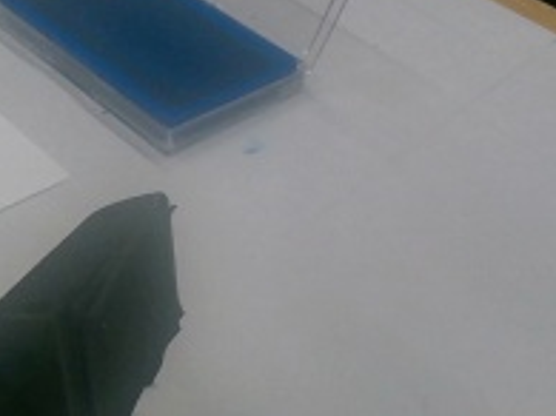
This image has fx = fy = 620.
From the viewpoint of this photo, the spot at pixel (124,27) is 30 cm away.
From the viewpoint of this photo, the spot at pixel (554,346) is 22 cm away.
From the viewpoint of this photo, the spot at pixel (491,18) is 42 cm away.
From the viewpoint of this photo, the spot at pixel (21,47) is 30 cm away.
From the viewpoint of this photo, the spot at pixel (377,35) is 37 cm away.
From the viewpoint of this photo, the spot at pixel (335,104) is 31 cm away.
